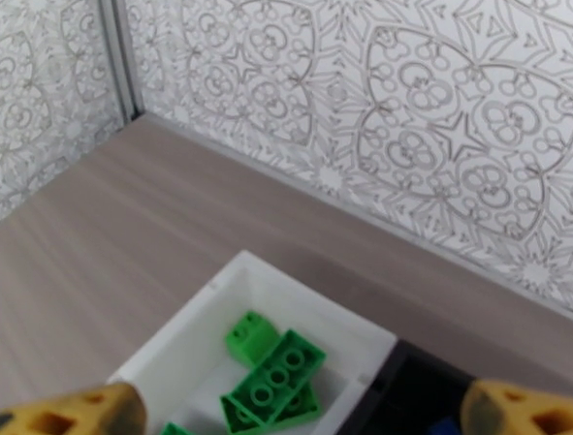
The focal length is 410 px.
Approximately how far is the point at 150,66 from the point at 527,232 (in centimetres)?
51.7

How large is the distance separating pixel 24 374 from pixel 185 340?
7.37 inches

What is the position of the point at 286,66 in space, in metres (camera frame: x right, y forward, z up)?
(-0.001, 0.389, 0.151)

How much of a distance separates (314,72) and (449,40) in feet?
0.461

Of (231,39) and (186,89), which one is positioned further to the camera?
(186,89)

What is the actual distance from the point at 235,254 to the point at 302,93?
172 millimetres

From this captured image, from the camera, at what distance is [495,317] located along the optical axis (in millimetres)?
318

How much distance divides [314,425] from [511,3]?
335 mm

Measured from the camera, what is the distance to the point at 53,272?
363 millimetres

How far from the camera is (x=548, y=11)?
20.7 centimetres

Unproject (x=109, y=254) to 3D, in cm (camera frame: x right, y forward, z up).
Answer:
(-18.0, 38.0, -3.7)

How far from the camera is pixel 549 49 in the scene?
22.5 centimetres

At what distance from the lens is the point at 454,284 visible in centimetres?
34.7

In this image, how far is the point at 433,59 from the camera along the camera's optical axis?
0.959 ft

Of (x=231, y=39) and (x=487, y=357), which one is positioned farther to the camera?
(x=231, y=39)

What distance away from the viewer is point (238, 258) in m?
0.276

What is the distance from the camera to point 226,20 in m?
0.397

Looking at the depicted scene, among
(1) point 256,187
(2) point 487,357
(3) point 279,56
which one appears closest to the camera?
(2) point 487,357

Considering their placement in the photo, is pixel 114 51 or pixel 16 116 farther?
pixel 114 51

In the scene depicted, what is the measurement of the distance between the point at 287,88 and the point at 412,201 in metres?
0.172

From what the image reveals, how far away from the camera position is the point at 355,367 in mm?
266

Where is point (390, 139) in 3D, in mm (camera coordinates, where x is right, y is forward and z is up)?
(96, 367, 73)

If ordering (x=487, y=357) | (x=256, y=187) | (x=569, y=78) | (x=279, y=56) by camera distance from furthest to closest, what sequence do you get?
(x=256, y=187) > (x=279, y=56) > (x=487, y=357) > (x=569, y=78)
